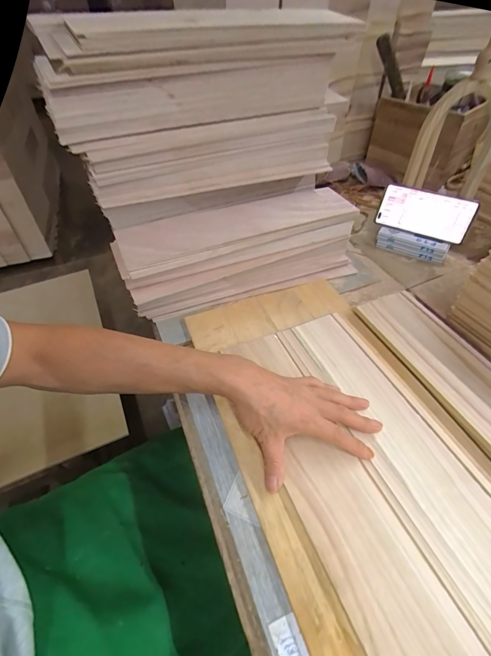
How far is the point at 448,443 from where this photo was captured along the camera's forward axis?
1.206 feet

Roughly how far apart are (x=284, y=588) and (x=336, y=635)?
0.163ft

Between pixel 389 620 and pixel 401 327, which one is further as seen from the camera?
pixel 401 327

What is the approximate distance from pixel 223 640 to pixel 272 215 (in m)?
0.536

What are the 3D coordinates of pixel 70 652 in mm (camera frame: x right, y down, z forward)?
(-142, 263, 265)

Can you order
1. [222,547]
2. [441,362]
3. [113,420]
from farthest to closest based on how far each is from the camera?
[113,420]
[441,362]
[222,547]

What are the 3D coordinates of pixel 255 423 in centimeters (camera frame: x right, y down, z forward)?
(1.1, 9.8, 33.8)

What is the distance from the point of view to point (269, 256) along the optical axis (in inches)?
20.85

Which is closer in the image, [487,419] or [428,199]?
[487,419]

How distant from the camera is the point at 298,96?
483mm

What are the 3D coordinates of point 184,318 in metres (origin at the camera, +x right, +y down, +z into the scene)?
(-0.096, -0.015, 0.518)

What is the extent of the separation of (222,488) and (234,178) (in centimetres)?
43.8

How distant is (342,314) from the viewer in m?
0.510

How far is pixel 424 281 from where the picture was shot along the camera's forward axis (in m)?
0.589

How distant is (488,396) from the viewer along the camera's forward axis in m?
0.400

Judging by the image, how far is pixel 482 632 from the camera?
0.259m

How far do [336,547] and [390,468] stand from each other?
9.9cm

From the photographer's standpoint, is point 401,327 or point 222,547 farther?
point 401,327

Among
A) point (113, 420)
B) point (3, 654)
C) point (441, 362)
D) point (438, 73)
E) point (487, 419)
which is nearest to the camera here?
point (3, 654)

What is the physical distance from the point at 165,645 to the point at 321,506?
0.195 meters

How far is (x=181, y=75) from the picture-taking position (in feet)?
1.300

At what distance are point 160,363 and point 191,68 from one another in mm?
352

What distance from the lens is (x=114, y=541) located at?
0.369 meters
